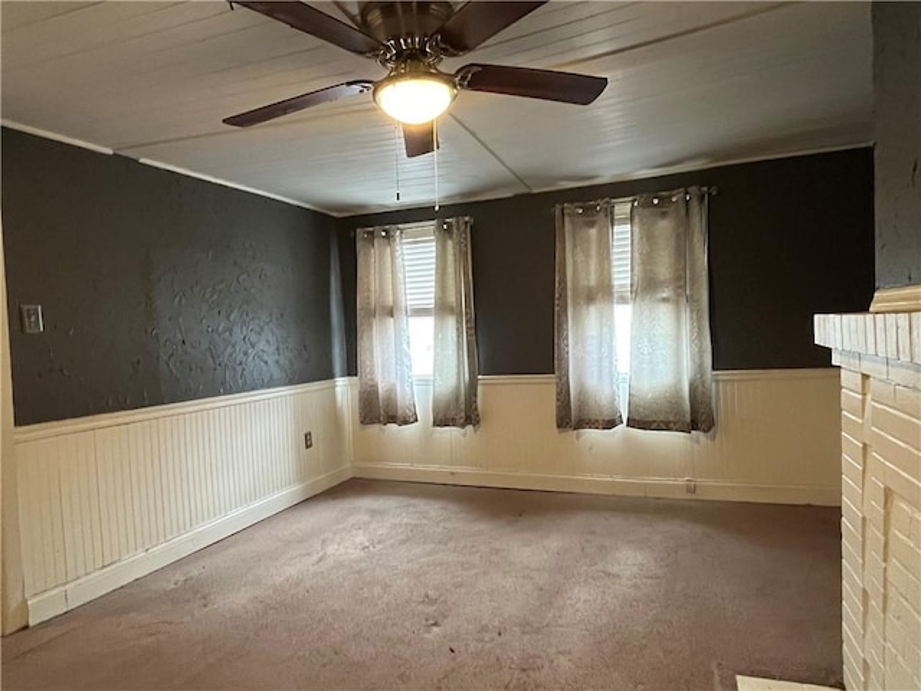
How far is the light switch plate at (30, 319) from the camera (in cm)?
261.1
